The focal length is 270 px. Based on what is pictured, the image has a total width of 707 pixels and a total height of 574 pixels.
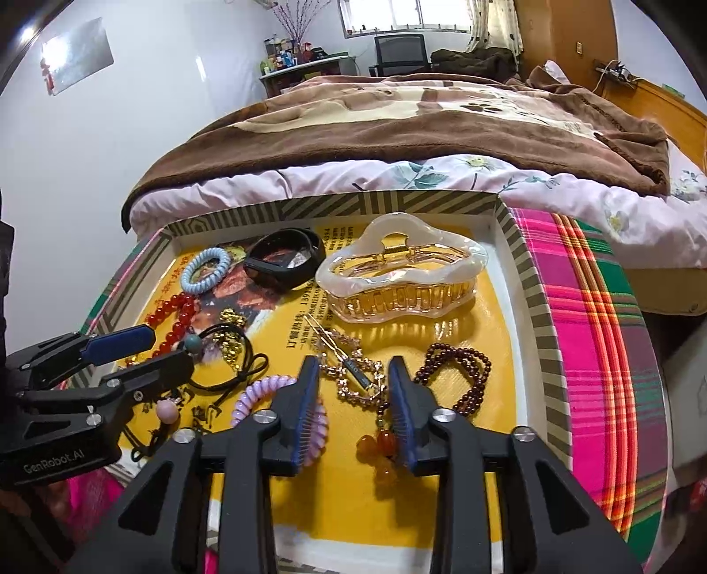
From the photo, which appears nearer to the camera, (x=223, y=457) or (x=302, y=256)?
(x=223, y=457)

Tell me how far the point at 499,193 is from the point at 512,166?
0.092 metres

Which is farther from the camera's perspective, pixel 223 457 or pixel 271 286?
pixel 271 286

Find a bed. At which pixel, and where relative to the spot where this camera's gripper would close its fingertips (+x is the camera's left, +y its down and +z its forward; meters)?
[420,123], offset (-0.155, -0.429, 0.384)

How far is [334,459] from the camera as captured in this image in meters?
0.111

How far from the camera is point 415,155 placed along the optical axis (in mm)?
411

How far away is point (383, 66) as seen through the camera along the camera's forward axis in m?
1.660

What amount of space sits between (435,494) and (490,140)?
0.581 m

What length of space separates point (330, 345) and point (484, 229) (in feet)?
0.466

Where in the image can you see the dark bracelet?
(460, 375)

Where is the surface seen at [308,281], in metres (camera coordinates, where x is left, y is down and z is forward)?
(0.029, -0.010, 0.186)

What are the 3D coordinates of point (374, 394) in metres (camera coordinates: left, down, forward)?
(-0.011, 0.048, 0.127)

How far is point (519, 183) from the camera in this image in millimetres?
320

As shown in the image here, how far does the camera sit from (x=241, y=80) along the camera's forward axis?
1481 mm

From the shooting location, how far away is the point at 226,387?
0.464 ft

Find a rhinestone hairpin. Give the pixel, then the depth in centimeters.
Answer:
(354,366), 13.7 centimeters

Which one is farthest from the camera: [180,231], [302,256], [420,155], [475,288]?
[420,155]

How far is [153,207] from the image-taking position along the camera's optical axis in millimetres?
497

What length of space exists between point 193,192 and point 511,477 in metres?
0.634

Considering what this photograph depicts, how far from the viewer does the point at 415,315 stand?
15.3 cm
